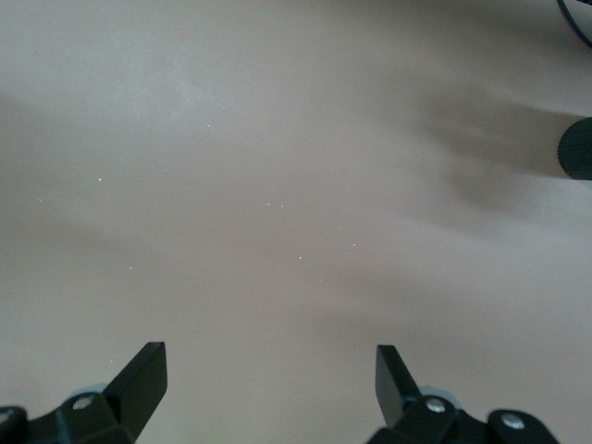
the spot at (x=507, y=73) further from lens than the spot at (x=257, y=412)
No
What depth would a depth sensor at the camera report for the spot at (x=209, y=124)?
544mm
How far is the spot at (x=209, y=124) located from the spot at (x=338, y=206)?
234mm
